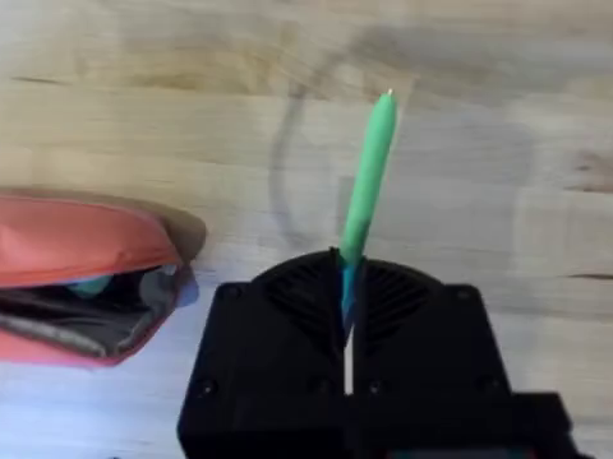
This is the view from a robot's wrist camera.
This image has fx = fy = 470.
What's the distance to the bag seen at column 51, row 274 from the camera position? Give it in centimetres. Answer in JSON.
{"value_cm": 27.1}
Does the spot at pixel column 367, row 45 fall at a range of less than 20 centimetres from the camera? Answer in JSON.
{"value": false}
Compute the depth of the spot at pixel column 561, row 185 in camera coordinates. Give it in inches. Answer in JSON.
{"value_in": 11.7}
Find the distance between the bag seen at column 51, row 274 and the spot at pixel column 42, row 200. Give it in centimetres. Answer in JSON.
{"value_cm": 7.6}
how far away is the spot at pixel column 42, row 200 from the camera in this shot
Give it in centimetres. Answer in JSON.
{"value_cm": 32.3}
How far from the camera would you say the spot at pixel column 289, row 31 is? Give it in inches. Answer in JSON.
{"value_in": 11.4}
